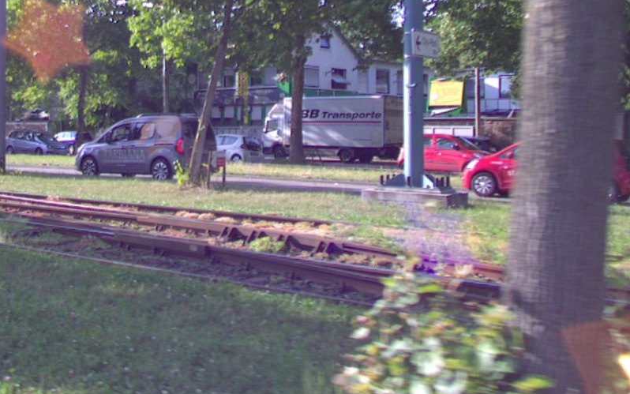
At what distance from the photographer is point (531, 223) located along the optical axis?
40.1 ft

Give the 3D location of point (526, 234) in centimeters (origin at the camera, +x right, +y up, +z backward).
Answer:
(258, -43, -1088)

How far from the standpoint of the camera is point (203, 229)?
35.1ft

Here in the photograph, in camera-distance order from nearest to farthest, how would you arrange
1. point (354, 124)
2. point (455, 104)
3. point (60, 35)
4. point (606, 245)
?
point (606, 245), point (60, 35), point (354, 124), point (455, 104)

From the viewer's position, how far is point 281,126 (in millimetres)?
44323

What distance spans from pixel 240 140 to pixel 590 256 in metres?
12.5

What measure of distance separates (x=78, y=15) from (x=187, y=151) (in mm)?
18249

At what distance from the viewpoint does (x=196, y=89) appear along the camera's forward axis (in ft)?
195

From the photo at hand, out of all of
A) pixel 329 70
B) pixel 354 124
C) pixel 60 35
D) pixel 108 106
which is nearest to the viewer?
pixel 60 35

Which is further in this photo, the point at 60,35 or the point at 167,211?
the point at 60,35

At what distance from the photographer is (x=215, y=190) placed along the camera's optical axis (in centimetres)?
1658

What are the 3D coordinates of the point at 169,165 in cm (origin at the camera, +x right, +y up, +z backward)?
(-375, 75, -2029)

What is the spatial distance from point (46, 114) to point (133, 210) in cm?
6145

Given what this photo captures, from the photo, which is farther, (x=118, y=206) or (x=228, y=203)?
(x=228, y=203)

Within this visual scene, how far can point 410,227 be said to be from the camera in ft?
36.3

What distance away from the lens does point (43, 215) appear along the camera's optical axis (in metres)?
12.5

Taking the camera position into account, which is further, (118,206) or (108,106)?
(108,106)

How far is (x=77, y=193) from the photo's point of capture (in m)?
16.1

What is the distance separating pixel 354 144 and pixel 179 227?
31.1 m

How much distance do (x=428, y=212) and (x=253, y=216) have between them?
9.19 ft

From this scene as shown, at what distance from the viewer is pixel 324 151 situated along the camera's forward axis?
43.0 metres

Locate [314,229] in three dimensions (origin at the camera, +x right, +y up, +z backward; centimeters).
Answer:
(-4, -42, -1125)

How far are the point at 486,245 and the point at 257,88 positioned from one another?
4805 centimetres
